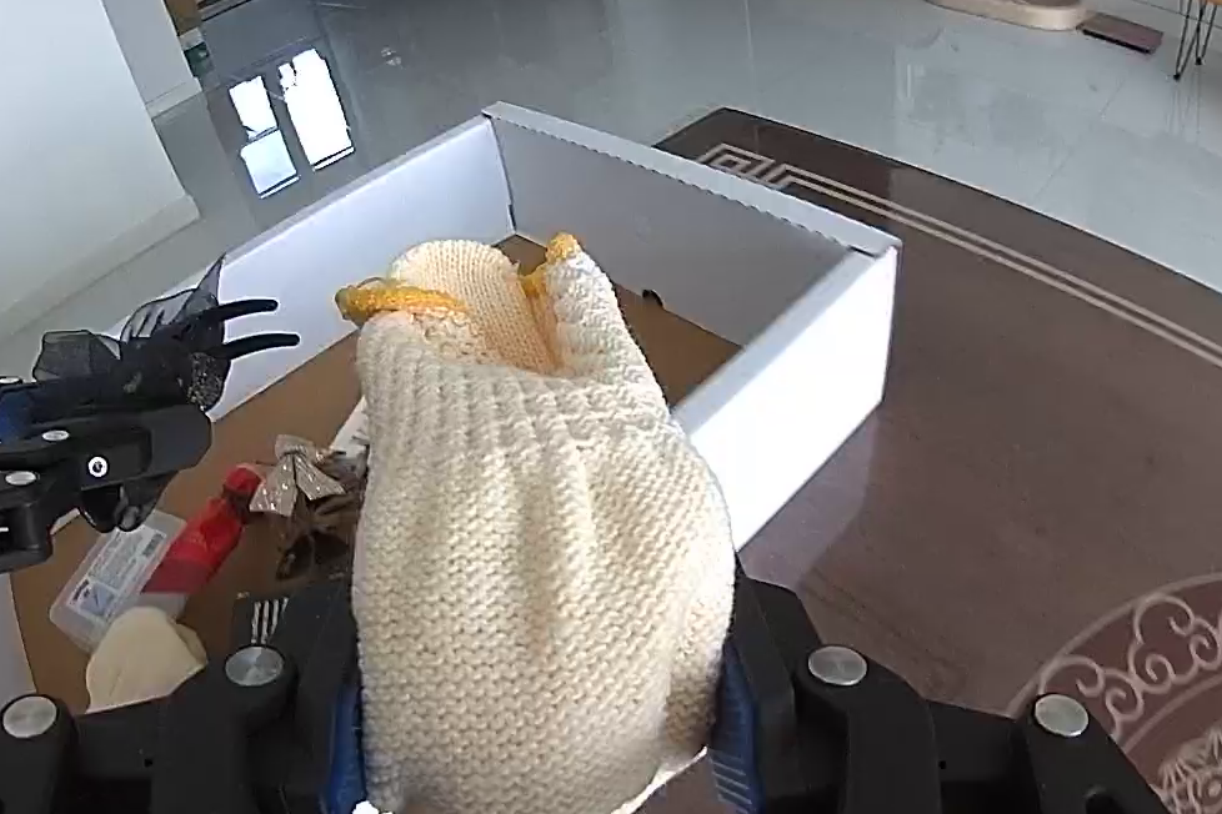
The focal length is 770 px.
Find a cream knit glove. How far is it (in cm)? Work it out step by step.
Position in the image: (540, 553)
Edge pixels: (352, 570), (734, 550)
Span in the image = sqrt((734 - 352)^2 + (570 - 550)^2) = 383 px
Physical span: about 5.1 cm
Depth = focal length * physical span / span in the image = 770 * 5.1 / 383 = 10.3 cm
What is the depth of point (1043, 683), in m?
0.239
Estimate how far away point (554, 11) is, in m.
2.896
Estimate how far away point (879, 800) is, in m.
0.061
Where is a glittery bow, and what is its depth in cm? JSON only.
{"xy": [296, 481], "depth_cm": 36.0}
